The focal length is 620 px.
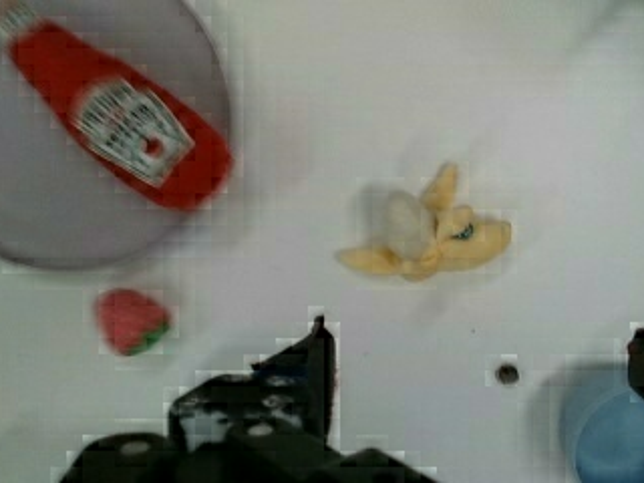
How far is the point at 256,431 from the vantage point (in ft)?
0.331

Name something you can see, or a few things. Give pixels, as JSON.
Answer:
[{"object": "banana", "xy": [427, 234]}]

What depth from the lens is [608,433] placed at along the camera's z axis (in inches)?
18.19

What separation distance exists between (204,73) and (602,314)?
0.347m

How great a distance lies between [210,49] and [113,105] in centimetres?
8.5

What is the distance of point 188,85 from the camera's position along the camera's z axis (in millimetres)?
448

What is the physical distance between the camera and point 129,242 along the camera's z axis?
46.0cm

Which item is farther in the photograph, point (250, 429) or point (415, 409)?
point (415, 409)

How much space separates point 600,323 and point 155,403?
13.61 inches

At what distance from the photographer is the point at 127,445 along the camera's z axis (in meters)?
0.097

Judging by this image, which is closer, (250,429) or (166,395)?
(250,429)

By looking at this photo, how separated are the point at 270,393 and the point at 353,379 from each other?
0.372 meters

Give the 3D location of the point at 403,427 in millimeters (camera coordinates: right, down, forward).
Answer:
(62, 141, 470)

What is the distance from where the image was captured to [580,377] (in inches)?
18.21

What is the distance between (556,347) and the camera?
0.465 m

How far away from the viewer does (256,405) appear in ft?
0.368

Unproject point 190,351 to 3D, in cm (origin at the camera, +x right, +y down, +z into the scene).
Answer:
(-10.1, 8.5, 48.7)
